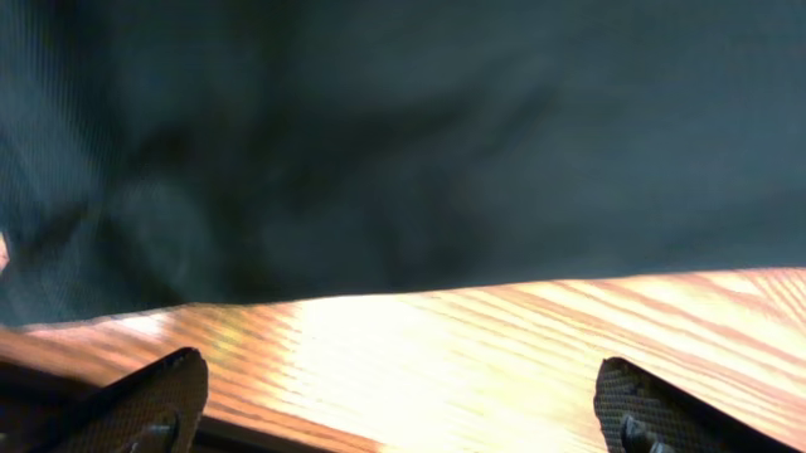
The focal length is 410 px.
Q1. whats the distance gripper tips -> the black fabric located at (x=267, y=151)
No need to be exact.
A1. The fingertips are 7 centimetres from the black fabric located at (x=267, y=151).

